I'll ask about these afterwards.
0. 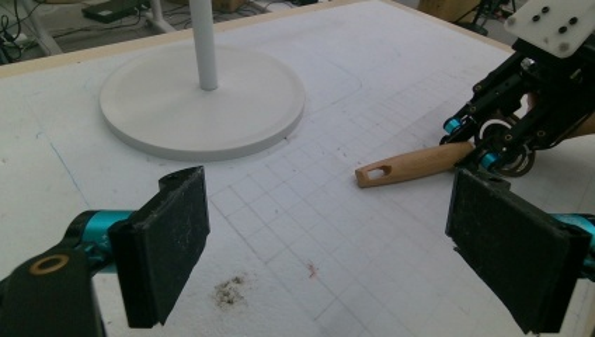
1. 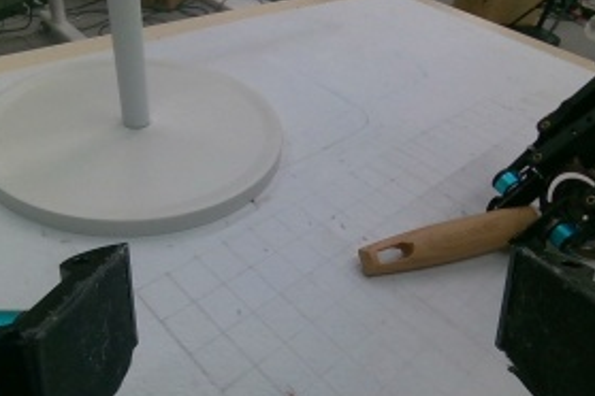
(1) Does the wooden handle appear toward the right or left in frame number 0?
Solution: right
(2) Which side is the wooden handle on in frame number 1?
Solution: right
